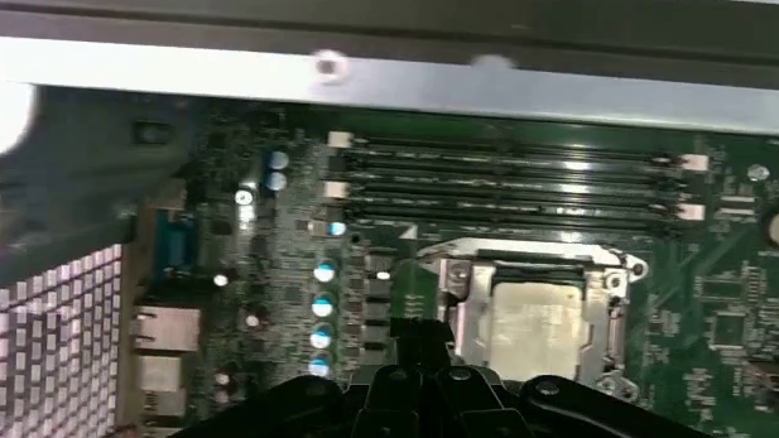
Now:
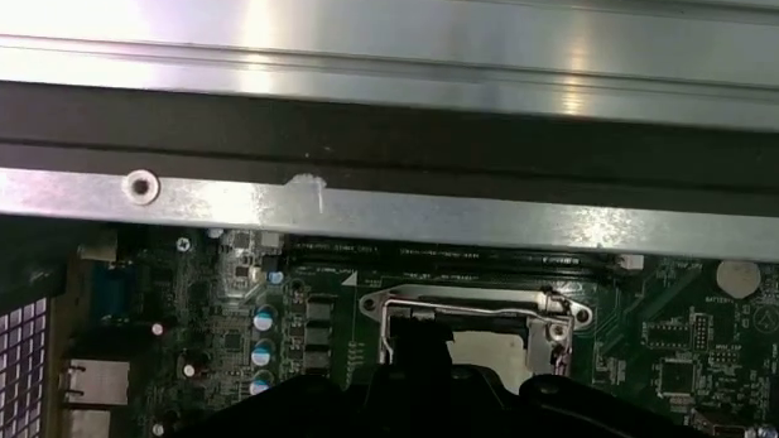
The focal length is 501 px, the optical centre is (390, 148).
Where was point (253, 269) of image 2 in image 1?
[312, 222]
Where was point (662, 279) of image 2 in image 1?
[715, 233]
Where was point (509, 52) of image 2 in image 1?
hidden
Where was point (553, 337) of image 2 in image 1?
[610, 289]
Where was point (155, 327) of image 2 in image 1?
[218, 278]
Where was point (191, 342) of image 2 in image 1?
[251, 295]
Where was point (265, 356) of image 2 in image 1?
[327, 307]
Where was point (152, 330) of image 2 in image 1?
[214, 281]
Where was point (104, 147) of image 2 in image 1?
[292, 26]
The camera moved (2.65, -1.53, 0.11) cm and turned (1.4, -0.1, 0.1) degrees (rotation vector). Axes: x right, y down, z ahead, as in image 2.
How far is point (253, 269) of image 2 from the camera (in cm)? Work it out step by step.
In image 1: (312, 222)
Lens distortion: small
Without the rotation = (312, 222) rotated by (-1.4, 0.1, -0.1) degrees = (313, 235)
Disparity in x = 313 - 253 = 60 px
Pixels from centre = 313 - 390 = -77 px
Depth = (focal length * move right - pixels from centre * move ahead) / disparity = (501 * 2.65 - (-77) * 0.11) / 60 = (1327.65 - (-8.47)) / 60 = 1336.12 / 60 = 22.3 cm
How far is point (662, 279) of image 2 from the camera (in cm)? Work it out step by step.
In image 1: (715, 233)
Lens distortion: small
Without the rotation = (715, 233) rotated by (-1.4, 0.1, -0.1) degrees = (718, 245)
Disparity in x = 718 - 662 = 56 px
Pixels from centre = 718 - 390 = 328 px
Depth = (focal length * move right - pixels from centre * move ahead) / disparity = (501 * 2.65 - 328 * 0.11) / 56 = (1327.65 - 36.08) / 56 = 1291.57 / 56 = 23.1 cm
